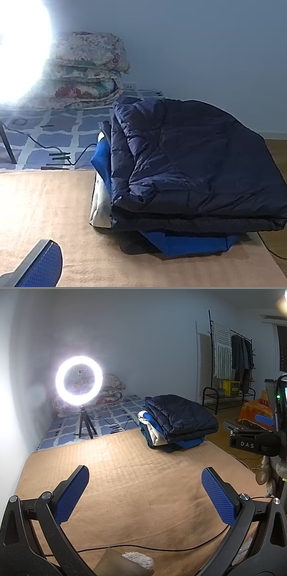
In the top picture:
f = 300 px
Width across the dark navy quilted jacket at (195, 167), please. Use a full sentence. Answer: In reality, the dark navy quilted jacket at (195, 167) is 27.5 cm wide.
